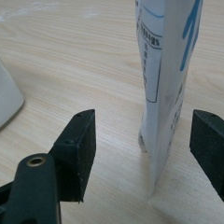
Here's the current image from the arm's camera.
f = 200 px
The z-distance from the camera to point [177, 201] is 13.4 cm.
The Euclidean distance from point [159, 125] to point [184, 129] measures 9.1 cm.
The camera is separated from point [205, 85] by 20.1 cm.
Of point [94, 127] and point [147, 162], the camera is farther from point [147, 162].
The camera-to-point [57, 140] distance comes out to 7.4 cm.
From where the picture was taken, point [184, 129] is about 17.0 cm away.
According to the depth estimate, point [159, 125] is 8.9 cm from the camera.
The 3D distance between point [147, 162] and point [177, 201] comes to 3.4 cm.
